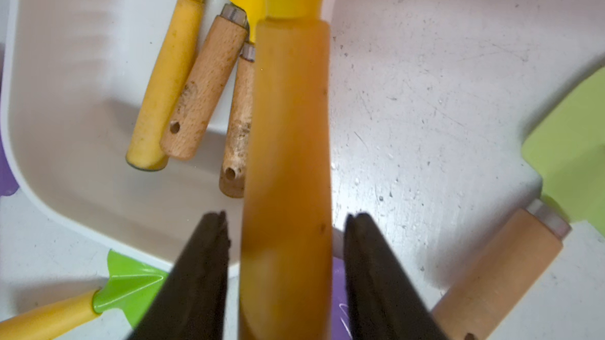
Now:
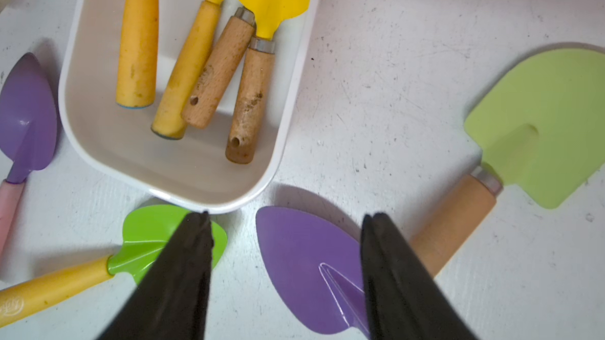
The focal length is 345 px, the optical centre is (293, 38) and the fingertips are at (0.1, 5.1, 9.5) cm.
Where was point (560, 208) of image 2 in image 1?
out of view
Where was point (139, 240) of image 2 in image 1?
[127, 274]
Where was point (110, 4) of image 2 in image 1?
[58, 5]
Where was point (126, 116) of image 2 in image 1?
[97, 140]
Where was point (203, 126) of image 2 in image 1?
[188, 157]
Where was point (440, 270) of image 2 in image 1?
[491, 332]
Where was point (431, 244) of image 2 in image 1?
[481, 304]
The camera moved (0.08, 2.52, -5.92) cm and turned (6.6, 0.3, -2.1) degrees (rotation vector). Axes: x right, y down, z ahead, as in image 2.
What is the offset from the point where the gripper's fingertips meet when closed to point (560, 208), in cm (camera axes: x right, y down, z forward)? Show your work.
Match in image 1: out of view, so can't triangulate
Depth: about 23.0 cm
Right of the camera: about 17.9 cm
Down from the camera: about 10.6 cm
From the fingertips = (right, down, depth) - fingertips = (17.9, 10.6, 23.0) - (0.1, 5.1, 9.5) = (17.8, 5.5, 13.5) cm
Between the fingers? no
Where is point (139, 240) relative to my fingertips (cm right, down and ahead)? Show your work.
Match in image 1: (127, 274)
Lens distortion: small
Without the rotation = (127, 274) rotated by (-6.6, -0.3, 2.1) degrees = (99, 331)
Parallax in y = 331 - 240 = 91 px
Pixels from centre = 331 - 38 = 293 px
Depth = (focal length * move down - pixels from centre * move ahead) / parallax = (345 * 2.52 - 293 * (-5.92)) / 91 = (869.4 - (-1734.56)) / 91 = 2603.96 / 91 = 28.6 cm
Right of the camera: about -12.7 cm
Down from the camera: about 15.7 cm
From the fingertips = (right, down, depth) - fingertips = (-12.7, 15.7, 28.6) - (0.1, 5.1, 9.5) = (-12.8, 10.6, 19.1) cm
Between the fingers? no
